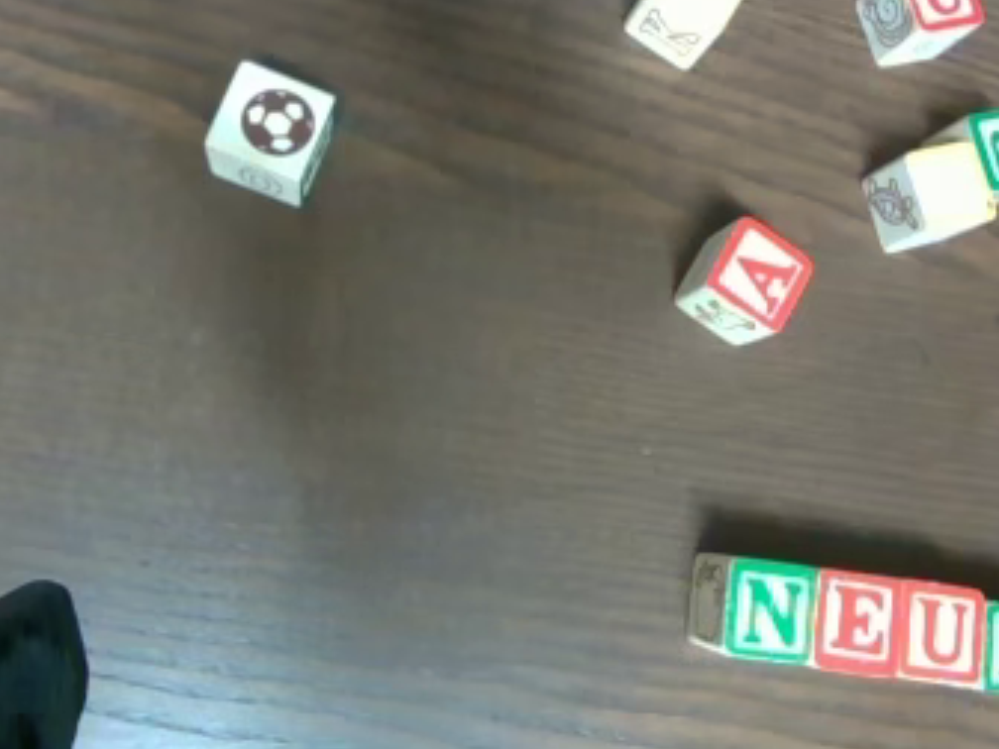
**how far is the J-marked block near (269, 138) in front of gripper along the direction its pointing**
208 mm.

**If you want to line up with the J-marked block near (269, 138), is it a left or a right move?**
Left.

